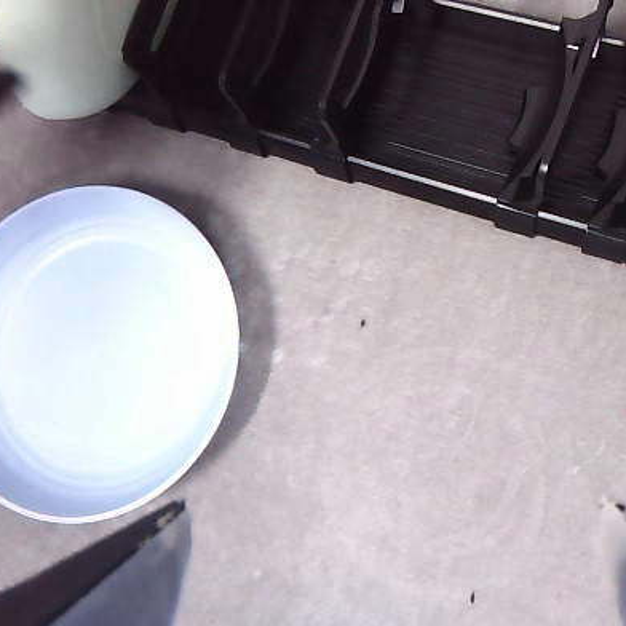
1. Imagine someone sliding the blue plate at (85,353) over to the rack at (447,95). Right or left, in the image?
Right.
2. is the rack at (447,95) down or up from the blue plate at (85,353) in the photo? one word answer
Up.
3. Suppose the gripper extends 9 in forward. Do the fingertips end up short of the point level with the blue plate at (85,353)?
Yes.
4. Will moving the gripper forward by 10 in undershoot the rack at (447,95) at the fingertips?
Yes.
